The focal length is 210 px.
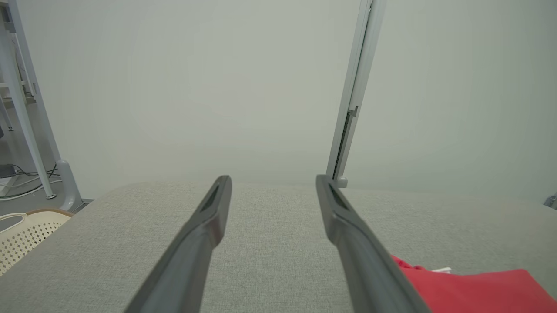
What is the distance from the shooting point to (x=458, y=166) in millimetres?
820

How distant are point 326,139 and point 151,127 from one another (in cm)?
60.8

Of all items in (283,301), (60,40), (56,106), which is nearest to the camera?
(283,301)

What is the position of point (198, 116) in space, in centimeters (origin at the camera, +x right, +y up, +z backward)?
(-27.0, 16.6, -71.3)

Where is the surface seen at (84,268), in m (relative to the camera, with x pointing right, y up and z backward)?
(-0.236, -0.124, -0.246)

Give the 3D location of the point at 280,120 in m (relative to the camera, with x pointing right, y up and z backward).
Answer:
(0.004, 0.157, -0.728)

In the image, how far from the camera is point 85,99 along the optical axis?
671 millimetres

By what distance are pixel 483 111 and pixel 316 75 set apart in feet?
2.02

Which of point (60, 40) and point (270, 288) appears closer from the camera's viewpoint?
point (270, 288)

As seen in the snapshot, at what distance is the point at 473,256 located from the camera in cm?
30.3

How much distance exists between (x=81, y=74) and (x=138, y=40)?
225 mm

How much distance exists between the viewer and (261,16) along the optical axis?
59.8 cm

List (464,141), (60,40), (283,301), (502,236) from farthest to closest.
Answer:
(464,141), (60,40), (502,236), (283,301)

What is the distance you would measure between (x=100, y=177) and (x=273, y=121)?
27.31 inches

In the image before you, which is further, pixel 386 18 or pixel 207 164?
pixel 207 164

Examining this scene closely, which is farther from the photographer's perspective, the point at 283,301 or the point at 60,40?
the point at 60,40

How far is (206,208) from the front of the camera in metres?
0.08

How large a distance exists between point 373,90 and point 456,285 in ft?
2.06

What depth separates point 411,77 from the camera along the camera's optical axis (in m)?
0.68

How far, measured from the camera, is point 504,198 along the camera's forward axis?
51.5 cm

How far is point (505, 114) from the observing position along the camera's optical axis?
2.402 ft

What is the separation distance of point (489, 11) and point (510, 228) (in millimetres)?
654

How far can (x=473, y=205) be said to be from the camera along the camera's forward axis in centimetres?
46.2
